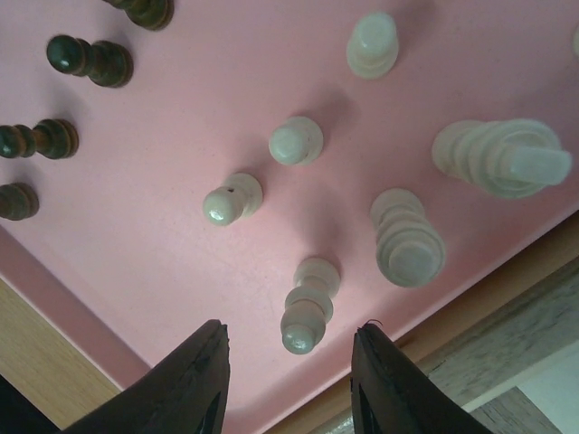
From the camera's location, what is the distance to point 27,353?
0.592ft

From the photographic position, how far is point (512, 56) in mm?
105

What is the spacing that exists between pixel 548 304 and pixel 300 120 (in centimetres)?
9.2

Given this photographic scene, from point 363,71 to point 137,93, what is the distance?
0.270 ft

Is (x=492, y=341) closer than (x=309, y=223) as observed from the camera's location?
Yes

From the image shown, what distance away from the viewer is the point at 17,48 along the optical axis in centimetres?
13.6

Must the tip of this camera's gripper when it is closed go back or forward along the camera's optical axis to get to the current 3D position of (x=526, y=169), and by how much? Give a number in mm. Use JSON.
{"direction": "back", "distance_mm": 32}

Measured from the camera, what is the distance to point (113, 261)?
153 millimetres

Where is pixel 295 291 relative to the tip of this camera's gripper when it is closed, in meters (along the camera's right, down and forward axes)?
(0.001, -0.010, 0.017)

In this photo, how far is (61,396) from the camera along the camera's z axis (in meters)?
0.184

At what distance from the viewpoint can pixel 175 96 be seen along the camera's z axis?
0.421ft

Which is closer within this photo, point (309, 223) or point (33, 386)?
point (309, 223)

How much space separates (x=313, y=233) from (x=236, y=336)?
58 millimetres

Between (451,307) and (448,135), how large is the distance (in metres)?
0.058

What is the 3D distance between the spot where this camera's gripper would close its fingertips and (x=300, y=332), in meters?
0.003

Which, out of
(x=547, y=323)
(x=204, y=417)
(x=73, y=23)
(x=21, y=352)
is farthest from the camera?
(x=21, y=352)

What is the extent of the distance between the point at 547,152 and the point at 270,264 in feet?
0.321

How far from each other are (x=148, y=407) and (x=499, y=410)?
0.362 ft

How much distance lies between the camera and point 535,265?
10.6cm

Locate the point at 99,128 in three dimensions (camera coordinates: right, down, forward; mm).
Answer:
(-75, -34, 138)

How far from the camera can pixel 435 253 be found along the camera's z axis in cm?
7.9

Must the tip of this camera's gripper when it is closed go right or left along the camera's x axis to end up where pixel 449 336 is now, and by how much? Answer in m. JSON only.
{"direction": "right", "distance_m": 0.050}

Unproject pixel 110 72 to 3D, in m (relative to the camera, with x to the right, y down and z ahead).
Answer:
(-0.062, -0.050, 0.121)

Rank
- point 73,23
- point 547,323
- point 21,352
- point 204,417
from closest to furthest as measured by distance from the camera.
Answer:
1. point 204,417
2. point 547,323
3. point 73,23
4. point 21,352

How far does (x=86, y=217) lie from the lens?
0.149m

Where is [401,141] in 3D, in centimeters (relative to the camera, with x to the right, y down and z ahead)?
(3.7, -2.5, 11.7)
